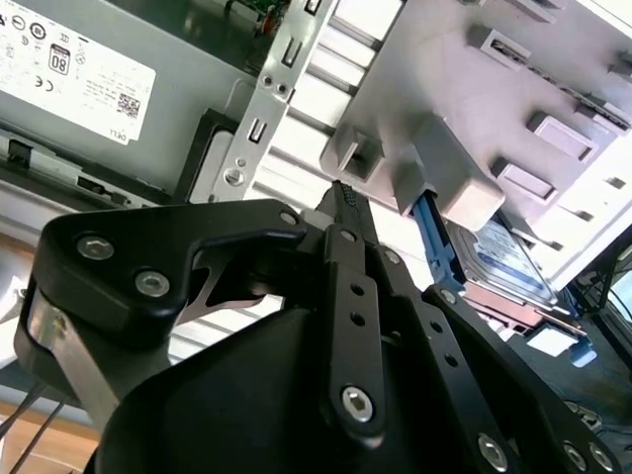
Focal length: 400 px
farther from camera (the point at (x=255, y=149) vs the point at (x=110, y=392)): The point at (x=255, y=149).
range to the point at (x=414, y=101): 33.2cm.
the point at (x=165, y=34) depth estimate: 17.4cm.
greater camera distance (the point at (x=32, y=201), the point at (x=230, y=386)): The point at (x=32, y=201).
the point at (x=458, y=155) range from camera: 25.5cm.
the point at (x=165, y=34) distance from the point at (x=32, y=201): 11.0cm.
Euclidean the point at (x=458, y=155)–the point at (x=110, y=392): 24.0cm.
